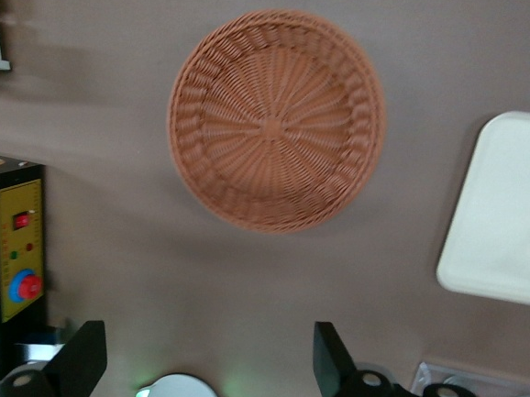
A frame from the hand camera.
- How far into the scene is the round reddish-brown basket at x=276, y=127, counting from the camera?
A: 517 mm B: 982 mm
- A
- If I wanted my jaws lined up with the round reddish-brown basket, how far would I slide sideways?
A: right 69 mm B: left 69 mm
- A
